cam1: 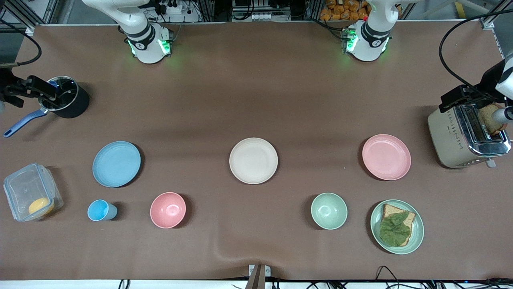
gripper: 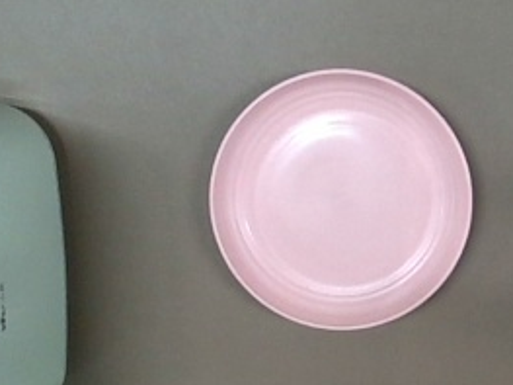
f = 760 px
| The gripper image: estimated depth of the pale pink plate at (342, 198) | 59.2 centimetres |
